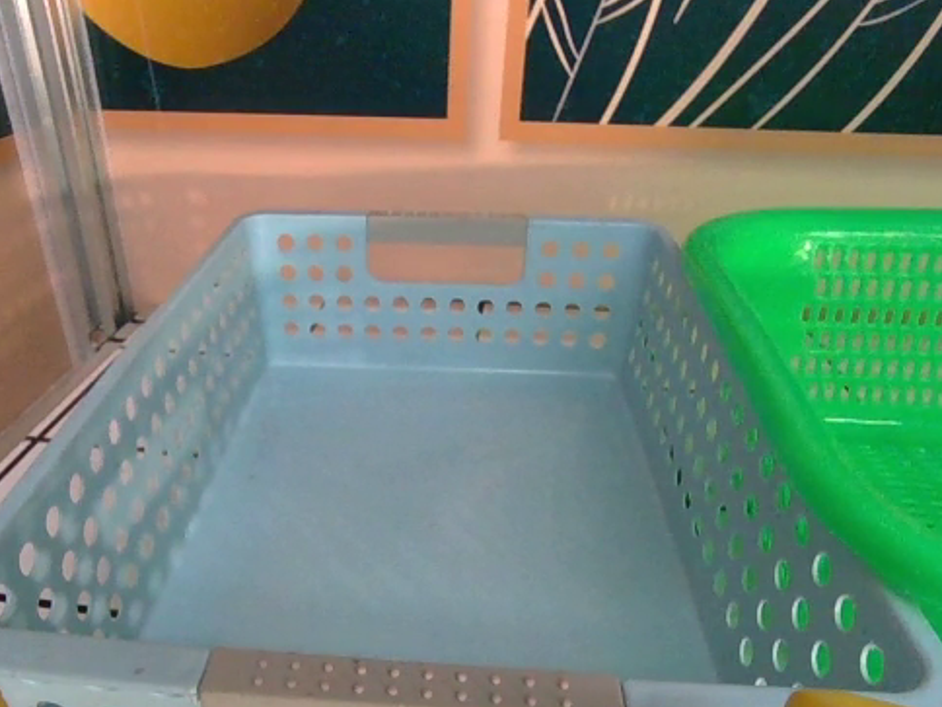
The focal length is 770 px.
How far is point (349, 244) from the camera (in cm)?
38.8
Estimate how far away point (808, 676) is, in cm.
18.8
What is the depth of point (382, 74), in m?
0.440
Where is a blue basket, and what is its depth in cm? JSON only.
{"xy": [415, 702], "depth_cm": 14.2}
